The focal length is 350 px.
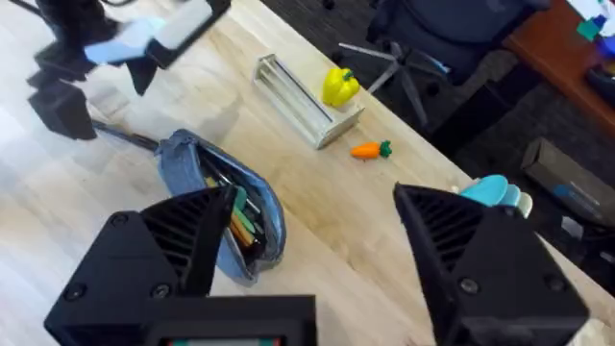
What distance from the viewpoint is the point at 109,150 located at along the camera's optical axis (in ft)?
1.747

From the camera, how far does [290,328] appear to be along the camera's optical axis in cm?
9.1

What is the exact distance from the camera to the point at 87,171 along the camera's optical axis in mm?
510

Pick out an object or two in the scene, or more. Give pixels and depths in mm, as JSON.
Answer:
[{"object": "bag", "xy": [273, 217], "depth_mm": 477}, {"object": "yellow toy", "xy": [338, 86], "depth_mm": 574}]

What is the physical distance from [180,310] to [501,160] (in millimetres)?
2182

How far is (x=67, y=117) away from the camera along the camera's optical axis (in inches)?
15.54

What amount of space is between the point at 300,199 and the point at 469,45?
1.155m

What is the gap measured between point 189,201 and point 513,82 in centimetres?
147.0

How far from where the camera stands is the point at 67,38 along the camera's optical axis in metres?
0.383

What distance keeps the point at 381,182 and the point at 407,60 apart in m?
1.354

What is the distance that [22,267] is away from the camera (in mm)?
438

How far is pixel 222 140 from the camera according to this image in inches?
23.30

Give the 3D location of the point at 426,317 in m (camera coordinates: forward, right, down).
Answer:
(0.549, 0.179, 0.234)

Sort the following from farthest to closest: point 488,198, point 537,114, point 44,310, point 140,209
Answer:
point 537,114
point 488,198
point 140,209
point 44,310

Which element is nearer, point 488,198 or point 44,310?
point 44,310

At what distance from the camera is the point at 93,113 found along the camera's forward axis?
0.551 m

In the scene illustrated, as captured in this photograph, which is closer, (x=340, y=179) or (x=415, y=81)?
(x=340, y=179)

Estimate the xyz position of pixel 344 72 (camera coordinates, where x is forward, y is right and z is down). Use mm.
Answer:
(583, 55, -158)
